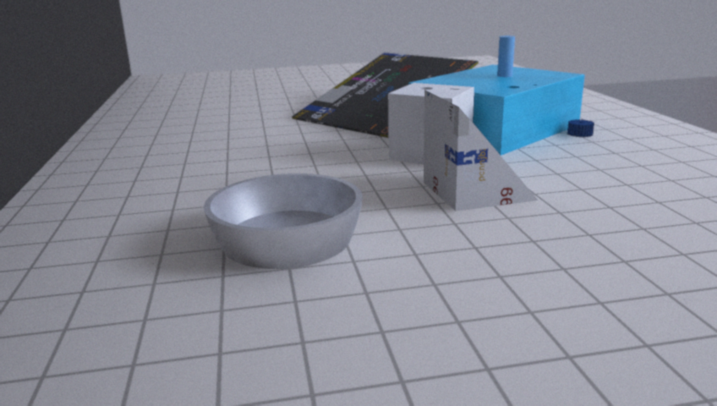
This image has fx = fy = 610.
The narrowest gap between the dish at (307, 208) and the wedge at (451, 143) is 8.8 centimeters.
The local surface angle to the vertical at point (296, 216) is 90 deg.
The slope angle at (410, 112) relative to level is 90 deg.
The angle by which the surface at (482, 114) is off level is 90 deg.
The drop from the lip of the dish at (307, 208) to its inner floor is 2.9 centimeters.
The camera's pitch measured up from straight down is 68 deg.
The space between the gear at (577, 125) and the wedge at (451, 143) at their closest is 17.4 centimeters.
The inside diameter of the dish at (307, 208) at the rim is 11.1 centimeters.
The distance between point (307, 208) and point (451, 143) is 13.4 centimeters.
